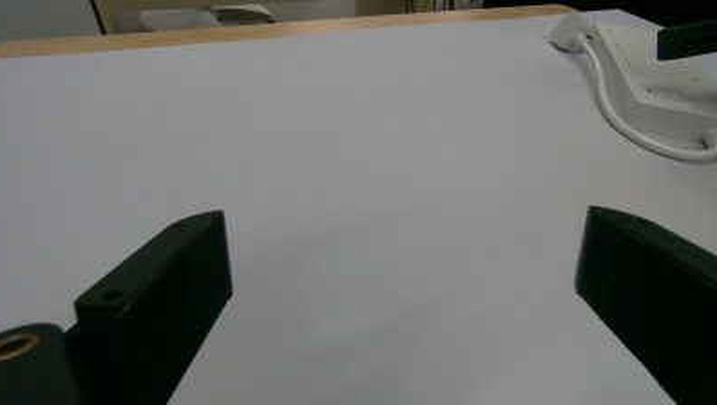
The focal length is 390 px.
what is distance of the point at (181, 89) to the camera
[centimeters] 31.1 cm.
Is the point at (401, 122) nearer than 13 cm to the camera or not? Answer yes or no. No.
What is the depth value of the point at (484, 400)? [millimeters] 156 mm.
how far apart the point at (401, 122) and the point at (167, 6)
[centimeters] 124.2 cm.
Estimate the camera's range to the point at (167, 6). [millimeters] 1223 mm.
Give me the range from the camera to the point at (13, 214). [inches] 8.1 in.
